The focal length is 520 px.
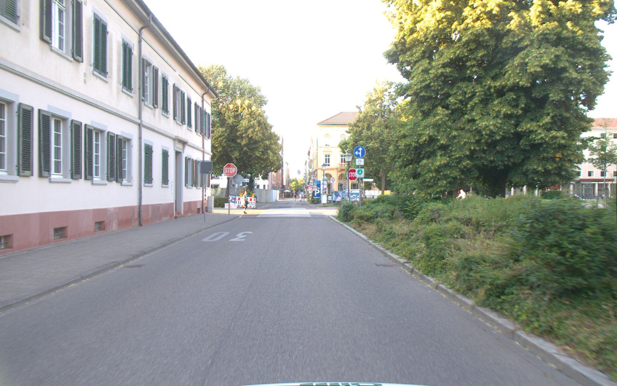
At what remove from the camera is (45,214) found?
13.4 meters

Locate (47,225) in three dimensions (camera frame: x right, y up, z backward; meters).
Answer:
(-6.88, -0.87, -13.43)

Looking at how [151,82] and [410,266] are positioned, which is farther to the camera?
[151,82]

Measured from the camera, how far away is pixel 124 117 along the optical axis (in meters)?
19.3

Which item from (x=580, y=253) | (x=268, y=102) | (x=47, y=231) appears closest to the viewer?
(x=580, y=253)

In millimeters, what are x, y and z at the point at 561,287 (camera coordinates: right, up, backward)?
(2612, -980, -5459)

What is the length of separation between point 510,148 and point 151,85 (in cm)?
1694

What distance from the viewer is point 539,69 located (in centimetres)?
2257

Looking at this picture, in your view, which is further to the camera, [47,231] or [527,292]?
[47,231]

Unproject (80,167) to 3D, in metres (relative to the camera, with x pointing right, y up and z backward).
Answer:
(-6.88, 0.64, -15.33)

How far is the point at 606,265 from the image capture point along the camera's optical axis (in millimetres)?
5679

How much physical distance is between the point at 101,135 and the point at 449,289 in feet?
44.8

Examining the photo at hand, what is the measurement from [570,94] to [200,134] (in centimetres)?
2225

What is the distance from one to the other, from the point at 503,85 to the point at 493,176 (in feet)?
17.6

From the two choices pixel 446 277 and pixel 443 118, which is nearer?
pixel 446 277

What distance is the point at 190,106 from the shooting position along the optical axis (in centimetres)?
3160

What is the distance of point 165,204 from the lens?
83.3ft

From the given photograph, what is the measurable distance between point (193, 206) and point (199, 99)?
7.30 meters

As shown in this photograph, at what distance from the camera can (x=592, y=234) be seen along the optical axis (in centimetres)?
543

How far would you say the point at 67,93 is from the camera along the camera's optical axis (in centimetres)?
1452

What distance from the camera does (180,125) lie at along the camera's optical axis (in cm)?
2853

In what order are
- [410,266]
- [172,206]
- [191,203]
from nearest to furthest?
[410,266] < [172,206] < [191,203]

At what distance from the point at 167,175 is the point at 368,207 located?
33.7 ft
